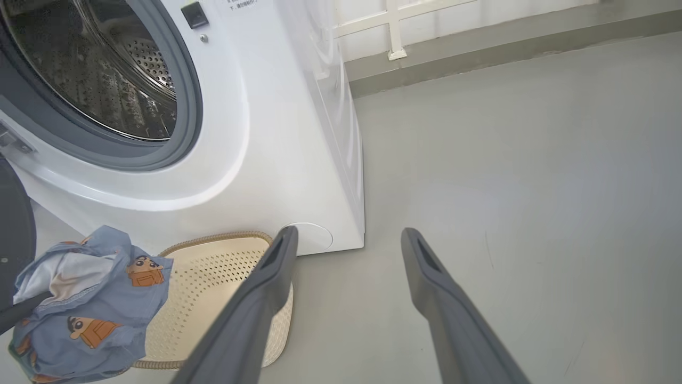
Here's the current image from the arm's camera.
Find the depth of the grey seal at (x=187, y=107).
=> Close to 340 millimeters.
